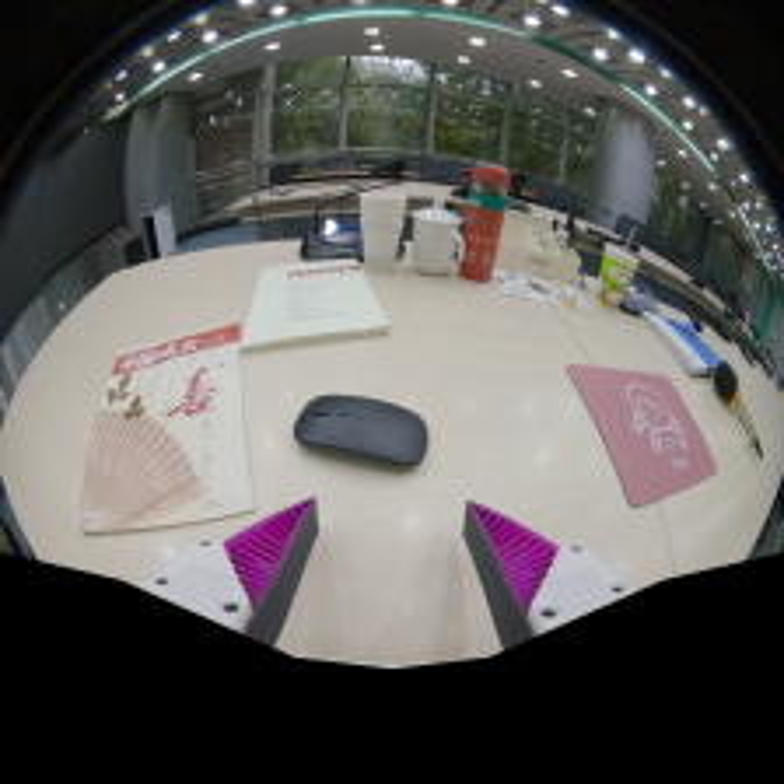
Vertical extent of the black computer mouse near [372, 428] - 19 mm
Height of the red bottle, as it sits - 209 mm
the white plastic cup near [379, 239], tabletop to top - 94 mm
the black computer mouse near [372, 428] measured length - 107 mm
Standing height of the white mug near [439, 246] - 110 mm
